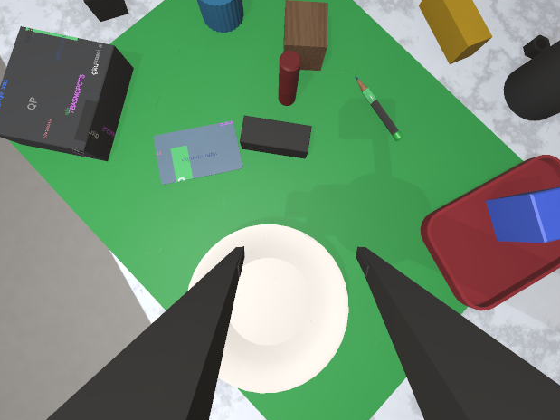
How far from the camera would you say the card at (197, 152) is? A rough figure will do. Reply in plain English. From where the picture was taken, the card at (197, 152) is about 24 centimetres away.
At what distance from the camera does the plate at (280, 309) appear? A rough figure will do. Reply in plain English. The plate at (280, 309) has a depth from the camera of 22 centimetres.
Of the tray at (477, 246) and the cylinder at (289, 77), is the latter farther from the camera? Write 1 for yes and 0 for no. 0
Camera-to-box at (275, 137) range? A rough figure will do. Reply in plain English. From the viewpoint of this photo, the box at (275, 137) is 22 centimetres away.
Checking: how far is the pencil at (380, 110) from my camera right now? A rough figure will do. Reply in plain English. Seen from the camera, the pencil at (380, 110) lies at a depth of 24 centimetres.
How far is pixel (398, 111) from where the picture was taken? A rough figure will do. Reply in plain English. Seen from the camera, pixel (398, 111) lies at a depth of 25 centimetres.
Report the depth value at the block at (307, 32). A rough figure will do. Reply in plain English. The distance from the camera to the block at (307, 32) is 22 centimetres.
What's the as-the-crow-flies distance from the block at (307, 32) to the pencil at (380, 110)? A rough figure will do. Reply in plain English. Straight-line distance, the block at (307, 32) to the pencil at (380, 110): 11 centimetres.
